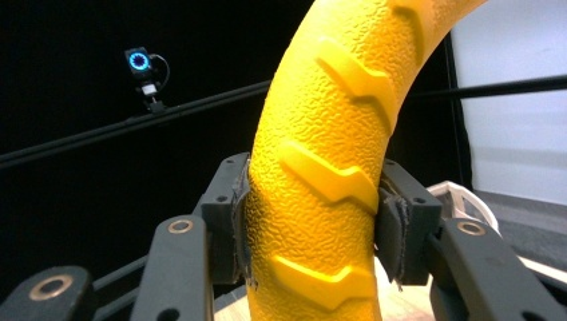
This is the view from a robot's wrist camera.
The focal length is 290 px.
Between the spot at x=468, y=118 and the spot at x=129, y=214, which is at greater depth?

Comparing how far the spot at x=468, y=118 and the spot at x=129, y=214 are from the camera, the farther is the spot at x=468, y=118.

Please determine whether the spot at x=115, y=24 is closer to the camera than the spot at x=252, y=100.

yes

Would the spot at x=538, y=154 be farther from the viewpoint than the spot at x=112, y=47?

yes

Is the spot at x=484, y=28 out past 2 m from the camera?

no

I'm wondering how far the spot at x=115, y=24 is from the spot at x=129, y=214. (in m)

From the spot at x=129, y=214 to the spot at x=115, y=24 it is 0.70 m.

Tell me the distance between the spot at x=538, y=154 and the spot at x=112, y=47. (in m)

In the real scene, the spot at x=538, y=154 and the spot at x=112, y=47 are separated by 1.97 m, point to point.

